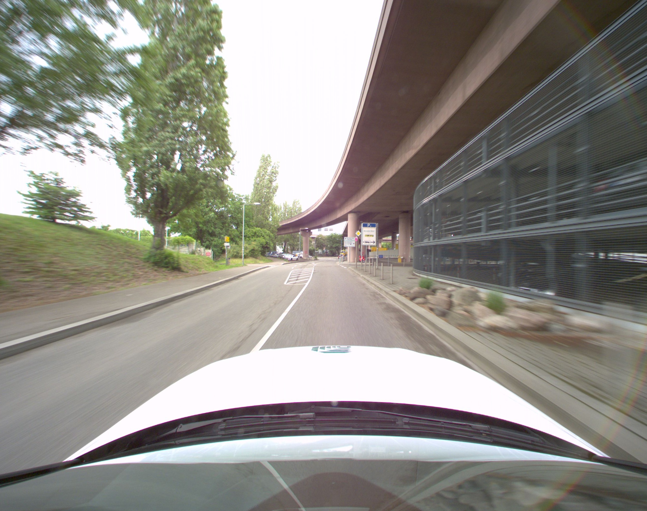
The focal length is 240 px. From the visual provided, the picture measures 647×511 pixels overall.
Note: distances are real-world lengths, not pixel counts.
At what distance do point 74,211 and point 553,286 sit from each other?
23196mm

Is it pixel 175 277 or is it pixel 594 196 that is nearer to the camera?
pixel 594 196

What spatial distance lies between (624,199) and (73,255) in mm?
19960

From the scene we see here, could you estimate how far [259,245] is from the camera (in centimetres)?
4518

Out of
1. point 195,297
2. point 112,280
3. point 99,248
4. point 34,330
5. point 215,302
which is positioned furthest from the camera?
point 99,248

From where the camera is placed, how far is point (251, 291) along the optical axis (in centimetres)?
1049

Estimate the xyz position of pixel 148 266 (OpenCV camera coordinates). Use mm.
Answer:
(-11638, 810, 15668)

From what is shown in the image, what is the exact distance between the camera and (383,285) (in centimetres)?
1071

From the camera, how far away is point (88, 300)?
775 cm

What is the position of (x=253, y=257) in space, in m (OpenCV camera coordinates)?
(-13.37, 0.58, 43.72)

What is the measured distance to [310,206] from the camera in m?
59.7

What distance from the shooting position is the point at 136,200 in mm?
16142

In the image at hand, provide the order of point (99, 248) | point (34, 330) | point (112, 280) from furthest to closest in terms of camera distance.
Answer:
point (99, 248)
point (112, 280)
point (34, 330)

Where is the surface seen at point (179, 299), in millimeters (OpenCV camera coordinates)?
(-5377, 1628, 8769)

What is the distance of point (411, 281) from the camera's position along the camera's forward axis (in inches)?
486

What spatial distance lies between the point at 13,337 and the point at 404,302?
8164mm

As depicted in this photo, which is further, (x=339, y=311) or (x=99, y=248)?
(x=99, y=248)

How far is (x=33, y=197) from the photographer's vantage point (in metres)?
13.9

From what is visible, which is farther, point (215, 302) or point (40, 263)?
point (40, 263)

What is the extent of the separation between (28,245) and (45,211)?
5.68 metres

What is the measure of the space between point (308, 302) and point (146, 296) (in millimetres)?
5816

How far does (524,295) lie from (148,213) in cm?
2069

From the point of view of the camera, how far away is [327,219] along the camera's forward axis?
59750 mm
